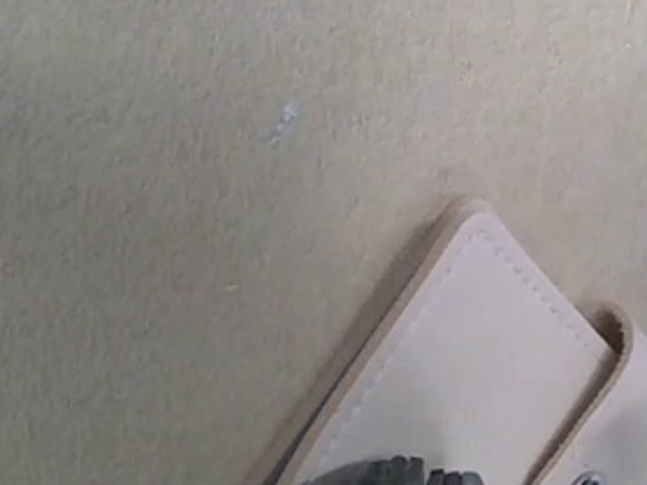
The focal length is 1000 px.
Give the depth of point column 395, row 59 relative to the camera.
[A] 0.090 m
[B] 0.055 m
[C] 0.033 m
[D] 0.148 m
D
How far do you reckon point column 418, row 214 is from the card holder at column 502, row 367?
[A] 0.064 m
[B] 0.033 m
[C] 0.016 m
B
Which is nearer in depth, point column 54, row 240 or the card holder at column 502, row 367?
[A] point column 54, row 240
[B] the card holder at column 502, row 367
A
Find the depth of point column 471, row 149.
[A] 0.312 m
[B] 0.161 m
B
